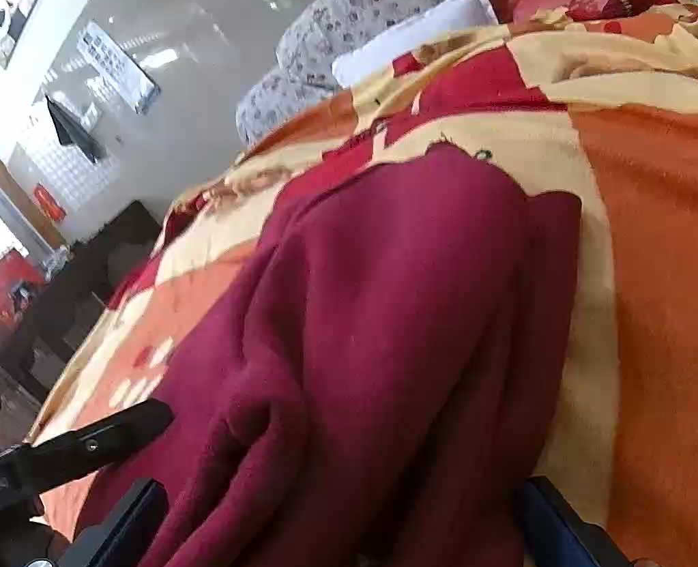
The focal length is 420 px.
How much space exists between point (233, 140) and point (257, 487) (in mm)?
1674

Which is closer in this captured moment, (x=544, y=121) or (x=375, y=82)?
(x=544, y=121)

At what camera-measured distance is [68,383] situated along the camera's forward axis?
557 mm

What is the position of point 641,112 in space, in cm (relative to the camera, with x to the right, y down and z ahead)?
(15.6, -10.1, 17.3)

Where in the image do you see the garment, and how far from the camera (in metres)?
[349, 380], 0.086 metres

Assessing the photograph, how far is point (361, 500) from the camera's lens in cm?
7.1

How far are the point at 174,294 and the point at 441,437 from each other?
0.45 meters

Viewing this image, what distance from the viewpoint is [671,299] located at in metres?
0.11

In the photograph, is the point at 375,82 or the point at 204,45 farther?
the point at 204,45

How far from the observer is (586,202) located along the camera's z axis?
0.516ft

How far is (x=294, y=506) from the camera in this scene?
0.07m

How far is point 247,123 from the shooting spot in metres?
1.14

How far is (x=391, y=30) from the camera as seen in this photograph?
0.83 m

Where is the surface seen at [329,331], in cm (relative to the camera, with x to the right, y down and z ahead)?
(-0.5, 1.2, 10.1)

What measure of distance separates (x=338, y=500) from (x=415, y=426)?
21mm

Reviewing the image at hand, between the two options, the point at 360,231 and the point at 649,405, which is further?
the point at 360,231

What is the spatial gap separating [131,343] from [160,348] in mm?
88

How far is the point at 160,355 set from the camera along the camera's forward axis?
0.39 metres
